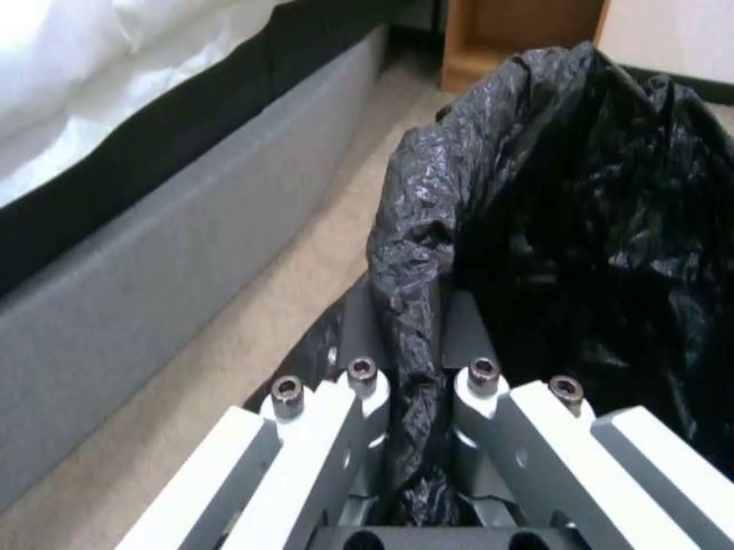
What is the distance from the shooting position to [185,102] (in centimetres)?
44.2

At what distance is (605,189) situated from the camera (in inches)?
7.06

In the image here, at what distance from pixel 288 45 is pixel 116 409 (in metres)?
0.458

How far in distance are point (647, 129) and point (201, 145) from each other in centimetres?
47.6

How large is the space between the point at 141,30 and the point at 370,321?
344 millimetres

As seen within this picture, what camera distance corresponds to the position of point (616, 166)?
0.573 ft

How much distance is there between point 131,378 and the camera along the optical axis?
472mm

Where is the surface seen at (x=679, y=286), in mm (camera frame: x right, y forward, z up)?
(153, 184, -3)

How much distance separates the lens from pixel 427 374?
0.326 feet

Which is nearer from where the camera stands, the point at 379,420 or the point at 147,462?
the point at 379,420

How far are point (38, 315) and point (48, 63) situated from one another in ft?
0.618

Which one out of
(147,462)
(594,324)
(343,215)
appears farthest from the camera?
(343,215)

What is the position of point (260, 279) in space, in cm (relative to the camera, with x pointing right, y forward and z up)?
(-18.1, 63.0, -0.1)

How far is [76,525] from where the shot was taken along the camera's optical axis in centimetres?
39.8

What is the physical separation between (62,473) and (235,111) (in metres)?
0.393

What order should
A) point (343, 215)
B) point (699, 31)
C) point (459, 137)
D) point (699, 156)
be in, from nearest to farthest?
point (459, 137) → point (699, 156) → point (343, 215) → point (699, 31)

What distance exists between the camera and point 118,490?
0.421 meters

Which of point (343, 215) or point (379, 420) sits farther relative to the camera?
point (343, 215)

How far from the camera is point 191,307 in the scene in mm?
523

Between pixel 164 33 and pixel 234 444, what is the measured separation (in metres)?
0.380

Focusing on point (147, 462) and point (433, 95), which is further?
point (433, 95)

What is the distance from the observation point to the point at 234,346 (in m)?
0.545

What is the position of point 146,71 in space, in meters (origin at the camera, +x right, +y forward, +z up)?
(-0.213, 0.359, 0.149)
